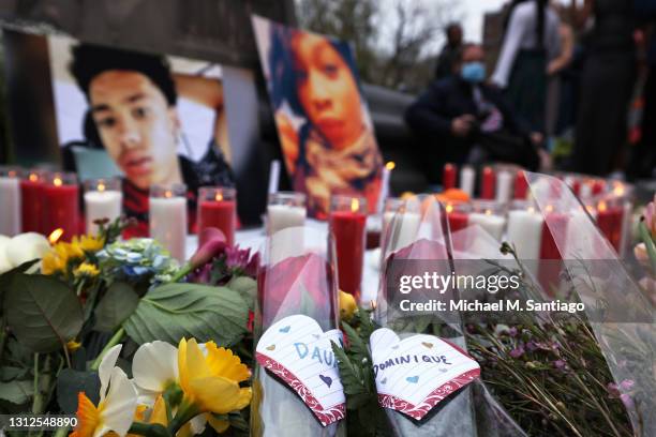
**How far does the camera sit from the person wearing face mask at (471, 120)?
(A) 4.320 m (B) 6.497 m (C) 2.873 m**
(A) 4.320 m

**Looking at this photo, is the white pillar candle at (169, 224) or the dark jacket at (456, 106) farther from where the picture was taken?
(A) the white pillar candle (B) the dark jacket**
(B) the dark jacket

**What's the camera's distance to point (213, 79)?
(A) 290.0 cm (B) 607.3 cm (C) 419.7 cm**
(A) 290.0 cm

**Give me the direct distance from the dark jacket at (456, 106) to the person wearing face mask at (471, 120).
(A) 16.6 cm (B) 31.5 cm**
(A) 16.6 cm

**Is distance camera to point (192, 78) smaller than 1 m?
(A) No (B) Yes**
(A) No

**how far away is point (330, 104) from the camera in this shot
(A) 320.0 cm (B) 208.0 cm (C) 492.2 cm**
(A) 320.0 cm

